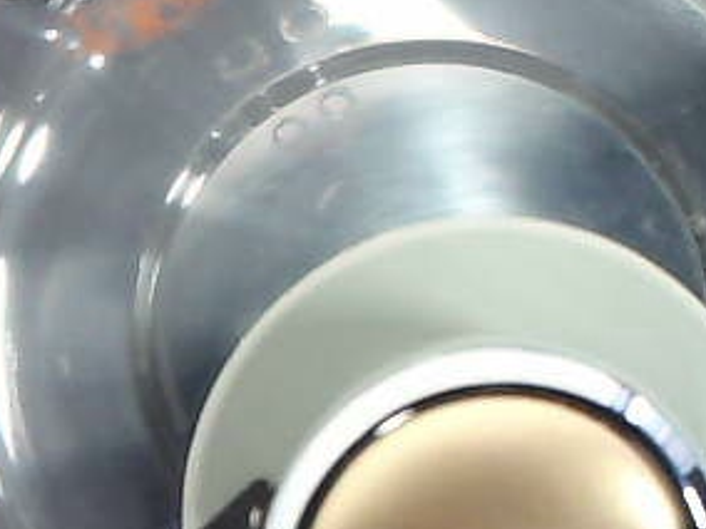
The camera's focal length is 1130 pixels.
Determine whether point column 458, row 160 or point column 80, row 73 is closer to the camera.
point column 80, row 73
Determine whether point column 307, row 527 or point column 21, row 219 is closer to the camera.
point column 307, row 527
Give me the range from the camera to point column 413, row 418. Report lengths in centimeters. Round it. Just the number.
9
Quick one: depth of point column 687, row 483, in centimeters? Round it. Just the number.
9
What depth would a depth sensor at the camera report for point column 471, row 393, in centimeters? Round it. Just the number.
9
